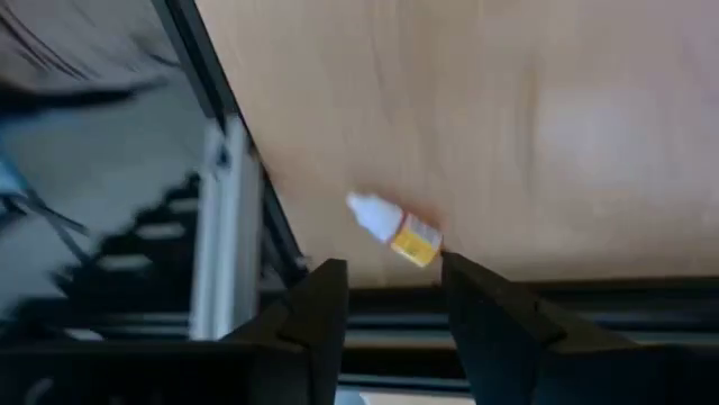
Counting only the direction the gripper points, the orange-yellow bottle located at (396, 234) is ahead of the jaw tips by 77 mm.
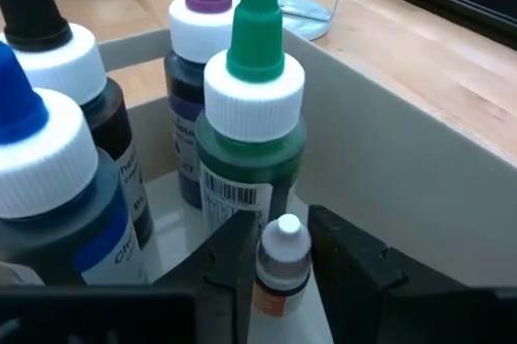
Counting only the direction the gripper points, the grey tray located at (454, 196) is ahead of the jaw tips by 6 mm.
